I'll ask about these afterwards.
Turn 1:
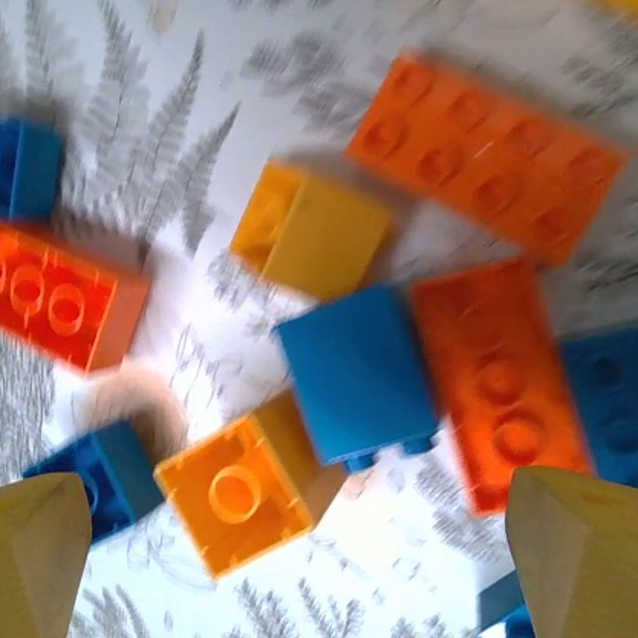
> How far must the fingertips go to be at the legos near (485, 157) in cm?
From the fingertips, the distance to the legos near (485, 157) comes to 10 cm.
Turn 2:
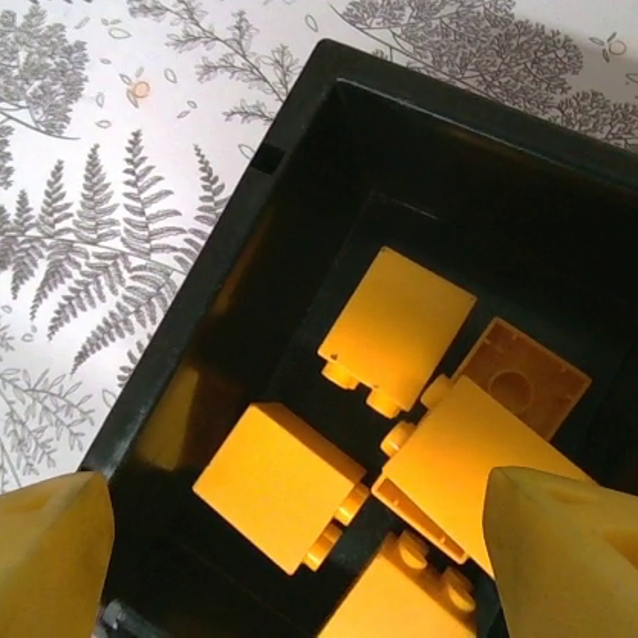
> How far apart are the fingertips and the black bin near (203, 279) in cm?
The black bin near (203, 279) sits 7 cm from the gripper's fingertips.
